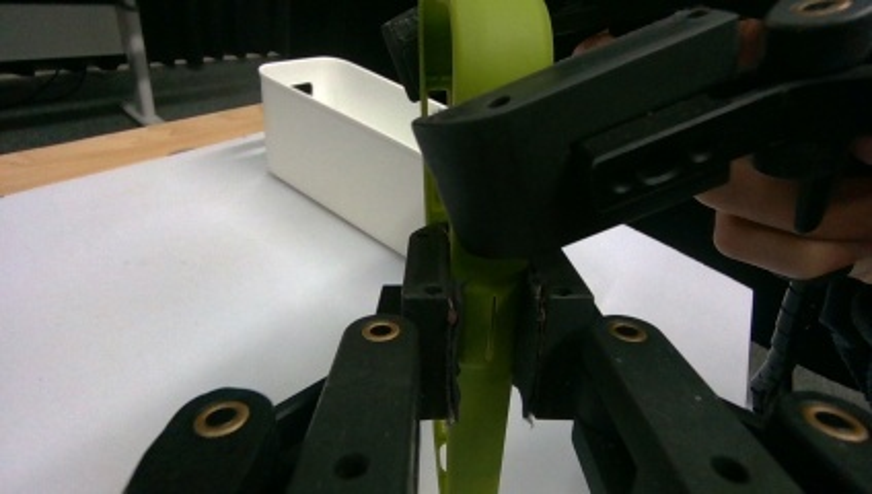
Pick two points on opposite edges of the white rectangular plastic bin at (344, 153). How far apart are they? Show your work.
True size ≈ 12.6 cm
Edge pixels: (309, 197), (384, 78)
Apparent size = √((384 − 309)² + (197 − 78)²) = 141 px
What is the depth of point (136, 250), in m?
0.303
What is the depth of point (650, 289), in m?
0.404
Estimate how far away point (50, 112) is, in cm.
155.4
